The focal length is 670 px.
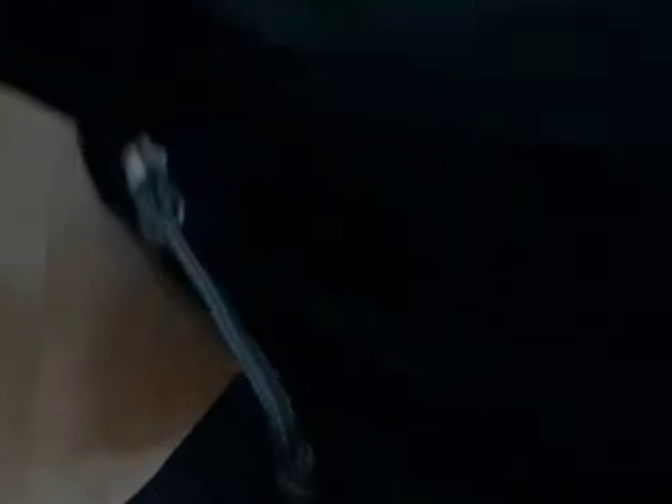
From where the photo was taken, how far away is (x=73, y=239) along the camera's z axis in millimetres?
230

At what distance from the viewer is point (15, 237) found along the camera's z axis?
0.230 metres

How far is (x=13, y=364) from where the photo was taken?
0.649ft

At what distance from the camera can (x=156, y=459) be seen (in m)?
0.181

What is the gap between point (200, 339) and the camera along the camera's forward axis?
0.682 ft

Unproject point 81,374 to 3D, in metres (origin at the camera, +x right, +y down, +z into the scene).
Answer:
(-0.079, 0.038, 0.196)

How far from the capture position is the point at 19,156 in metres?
0.255

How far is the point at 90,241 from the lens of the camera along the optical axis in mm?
230

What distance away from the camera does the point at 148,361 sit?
0.659ft

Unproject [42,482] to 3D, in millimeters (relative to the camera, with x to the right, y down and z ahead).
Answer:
(-82, 65, 175)

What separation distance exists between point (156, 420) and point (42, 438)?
34 millimetres

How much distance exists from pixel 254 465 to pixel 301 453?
0.047 ft

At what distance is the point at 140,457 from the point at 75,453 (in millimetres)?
19

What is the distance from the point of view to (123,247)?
229 mm

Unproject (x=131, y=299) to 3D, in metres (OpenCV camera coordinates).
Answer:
(-0.068, 0.016, 0.215)

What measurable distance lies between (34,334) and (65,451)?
4.4 centimetres
